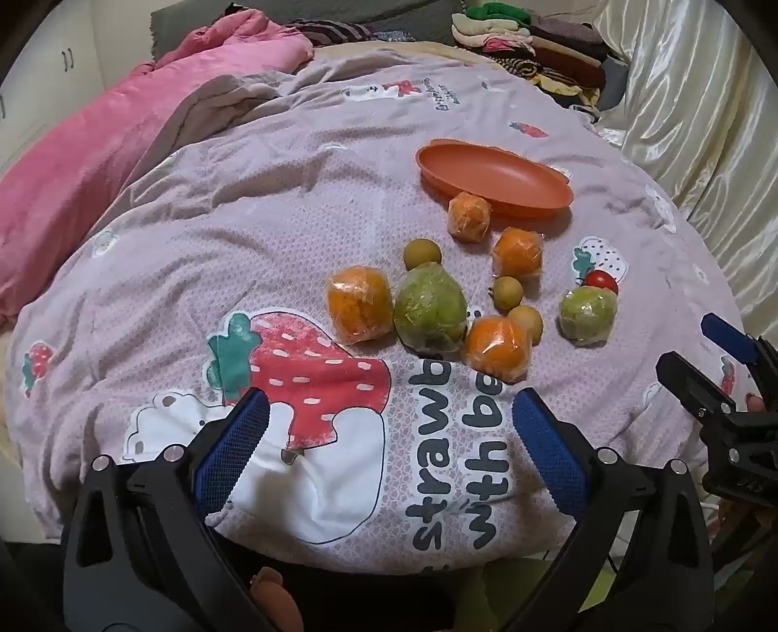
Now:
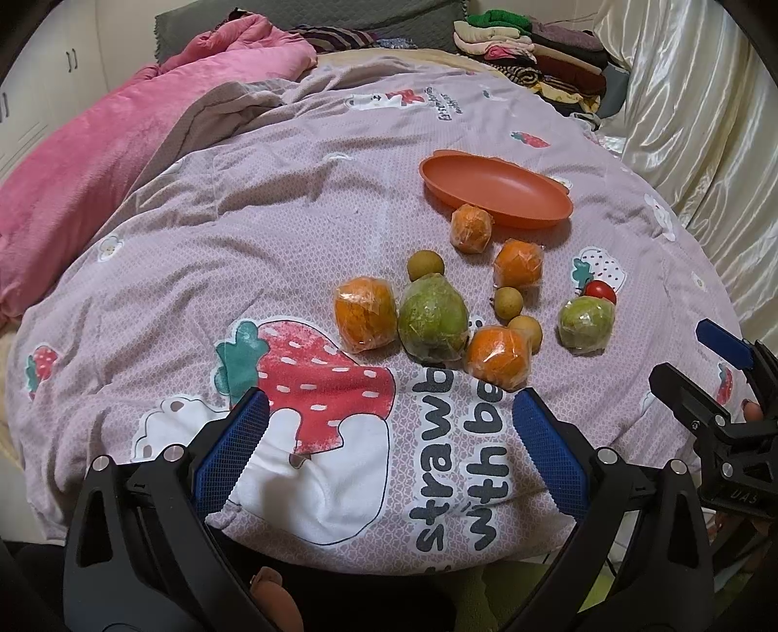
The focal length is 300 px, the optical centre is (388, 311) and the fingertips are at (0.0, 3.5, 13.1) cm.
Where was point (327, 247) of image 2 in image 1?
[321, 236]
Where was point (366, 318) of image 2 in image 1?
[360, 308]
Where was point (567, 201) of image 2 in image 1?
[567, 190]
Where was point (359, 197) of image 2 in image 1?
[354, 186]
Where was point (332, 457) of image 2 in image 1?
[326, 452]
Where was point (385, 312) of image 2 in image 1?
[380, 302]
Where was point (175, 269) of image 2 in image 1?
[168, 262]
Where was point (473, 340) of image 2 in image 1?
[472, 331]
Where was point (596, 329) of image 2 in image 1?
[598, 320]
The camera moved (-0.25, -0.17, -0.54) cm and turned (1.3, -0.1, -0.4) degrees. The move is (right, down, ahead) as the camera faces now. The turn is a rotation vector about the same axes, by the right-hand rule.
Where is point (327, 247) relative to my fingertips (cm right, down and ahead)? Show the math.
Match in image 1: (321, 236)
Lens distortion: small
With the camera's turn undone = (321, 236) rotated by (-1.3, 0.1, 0.4) degrees = (322, 243)
Parallax in x = 322 - 327 = -5 px, too small to triangulate
Estimated depth ≈ 21.5 cm
Right of the camera ≈ -4.5 cm
Down from the camera ≈ -4.7 cm
From the fingertips = (right, down, depth) - fingertips = (-4.5, -4.7, 21.5) - (0.0, 3.5, 13.1) = (-4.5, -8.2, 8.4) cm
Would closing now pinch that exact spot? no
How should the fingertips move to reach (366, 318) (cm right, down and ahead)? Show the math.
Match in image 1: (360, 308)
Lens distortion: small
With the camera's turn undone = (360, 308) rotated by (-1.3, 0.1, 0.4) degrees = (361, 315)
Parallax in x = 361 - 366 = -5 px, too small to triangulate
Estimated depth ≈ 16.3 cm
Right of the camera = (x - centre x) * depth / focal length = (366 - 388) * 16.3 / 300 = -1.2 cm
Down from the camera = (y - centre y) * depth / focal length = (318 - 311) * 16.3 / 300 = 0.4 cm
From the fingertips = (right, down, depth) - fingertips = (-1.2, 0.4, 16.3) - (0.0, 3.5, 13.1) = (-1.2, -3.1, 3.2) cm
Would closing now pinch that exact spot? no
